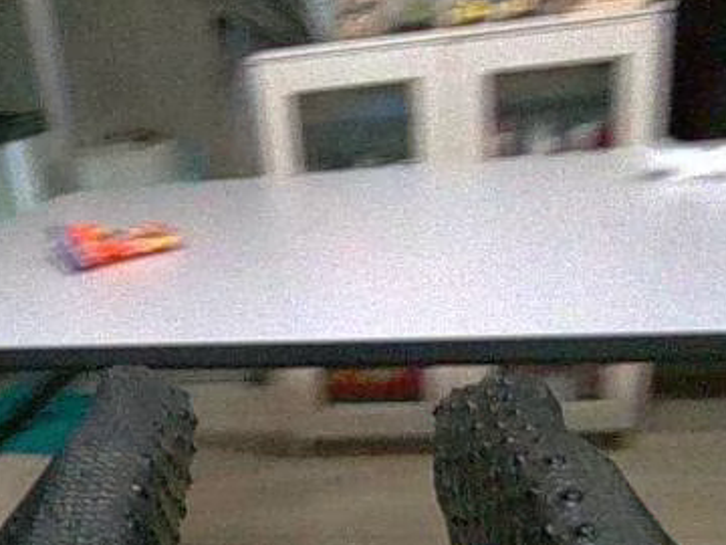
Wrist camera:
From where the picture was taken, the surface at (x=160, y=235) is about 83.1 cm away.
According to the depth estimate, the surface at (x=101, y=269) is 77.4 cm from the camera.
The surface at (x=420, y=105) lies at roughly 141.7 cm from the camera.
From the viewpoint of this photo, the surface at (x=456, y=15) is 157.1 cm away.
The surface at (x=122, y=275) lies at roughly 75.3 cm from the camera.
